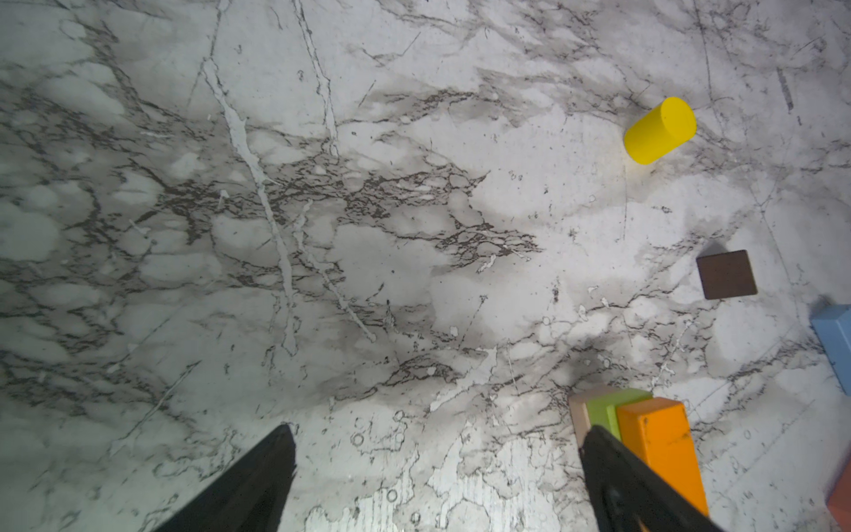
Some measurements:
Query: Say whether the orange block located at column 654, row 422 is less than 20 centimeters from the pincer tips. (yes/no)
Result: yes
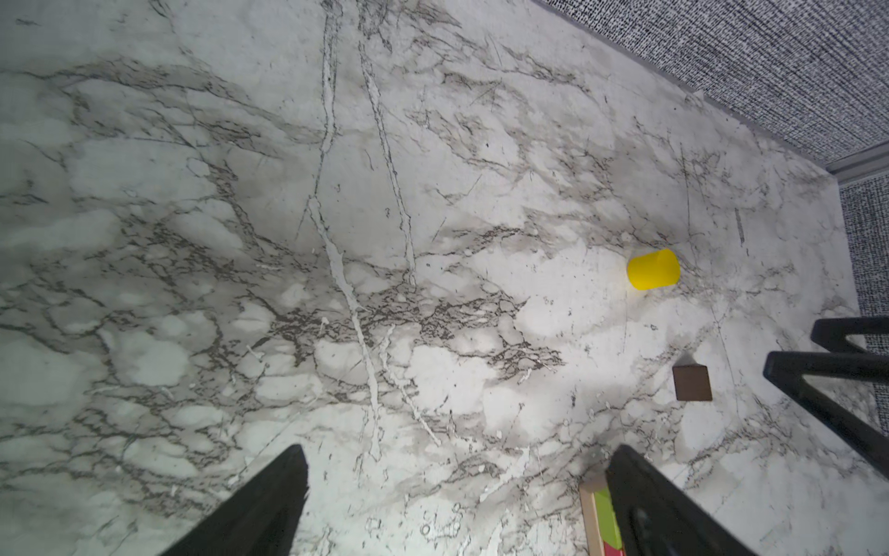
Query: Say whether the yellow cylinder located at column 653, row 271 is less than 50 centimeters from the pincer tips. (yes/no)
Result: yes
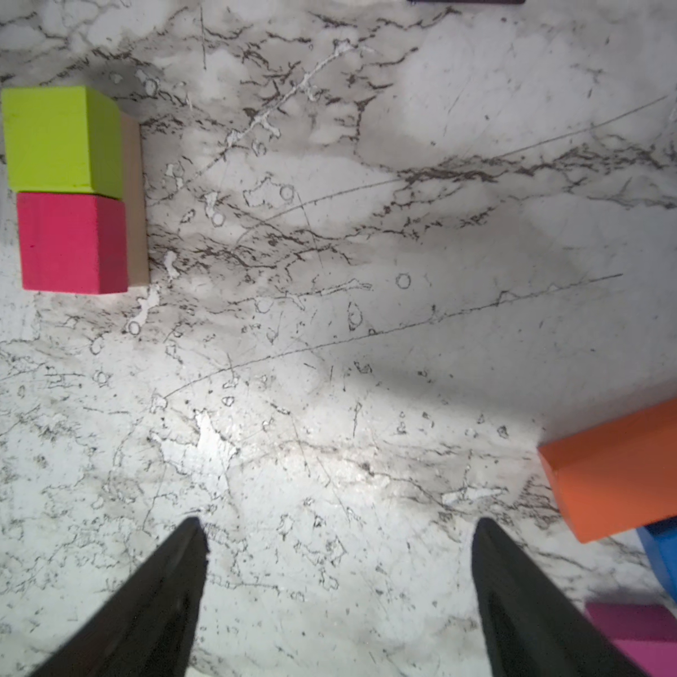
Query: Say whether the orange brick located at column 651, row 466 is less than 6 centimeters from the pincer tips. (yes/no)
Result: no
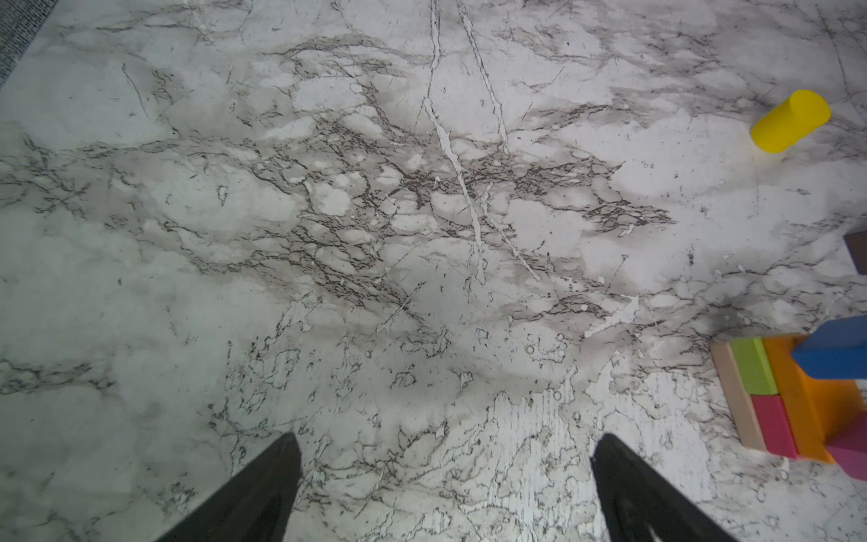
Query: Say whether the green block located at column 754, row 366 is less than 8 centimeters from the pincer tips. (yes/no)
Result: no
